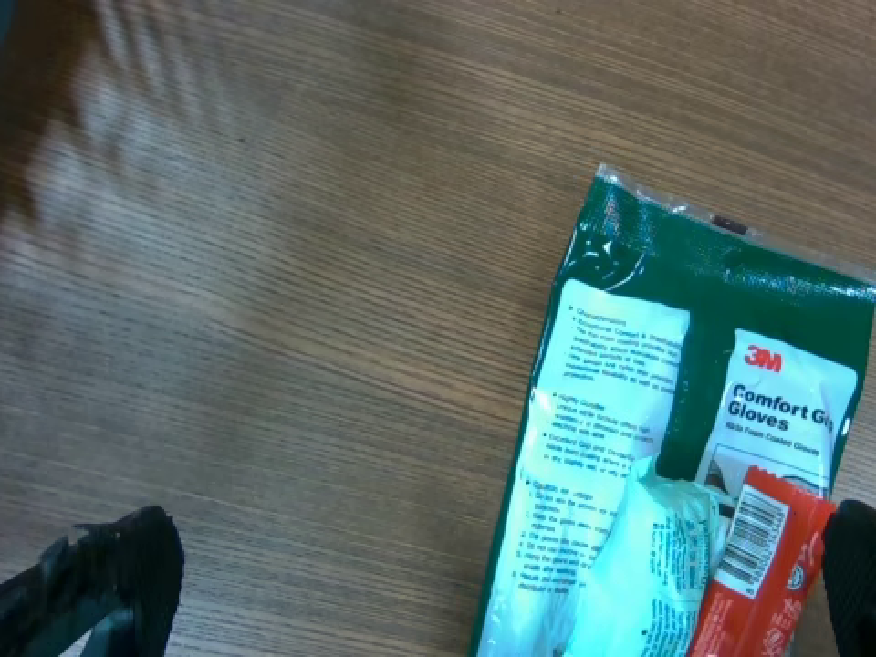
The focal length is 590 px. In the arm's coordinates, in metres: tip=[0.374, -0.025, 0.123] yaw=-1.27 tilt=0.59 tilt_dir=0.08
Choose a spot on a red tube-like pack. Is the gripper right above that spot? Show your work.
Red tube-like pack: pixel (772, 563)
Where the gripper would land: (460, 458)
Gap right in the picture ≈ 0.096 m
Gap up in the picture ≈ -0.028 m
Picture right, in the arm's axes = (cos(yaw), sin(yaw)) = (cos(-1.27), sin(-1.27)) = (0.296, -0.955)
Picture up, in the arm's axes = (-sin(yaw), cos(yaw)) = (0.955, 0.296)
Move = gap right × picture right + gap up × picture up = 0.096 × (0.296, -0.955) + (-0.028) × (0.955, 0.296) = (0.002, -0.100) m
New position = tip + move = (0.374, -0.025) + (0.002, -0.100) = (0.376, -0.125) m
Distance to move = √(0.002² + (-0.100)²) = 0.100 m
Lined up (within 0.02 m)? 0.100 ≥ 0.02, so no
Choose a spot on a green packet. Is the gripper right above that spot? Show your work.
Green packet: pixel (703, 358)
Where the gripper would land: (460, 458)
Gap right in the picture ≈ 0.093 m
Gap up in the picture ≈ 0.039 m
Picture right, in the arm's axes = (cos(yaw), sin(yaw)) = (cos(-1.27), sin(-1.27)) = (0.296, -0.955)
Picture up, in the arm's axes = (-sin(yaw), cos(yaw)) = (0.955, 0.296)
Move = gap right × picture right + gap up × picture up = 0.093 × (0.296, -0.955) + 0.039 × (0.955, 0.296) = (0.065, -0.077) m
New position = tip + move = (0.374, -0.025) + (0.065, -0.077) = (0.439, -0.102) m
Distance to move = √(0.065² + (-0.077)²) = 0.101 m
Lined up (within 0.02 m)? 0.101 ≥ 0.02, so no
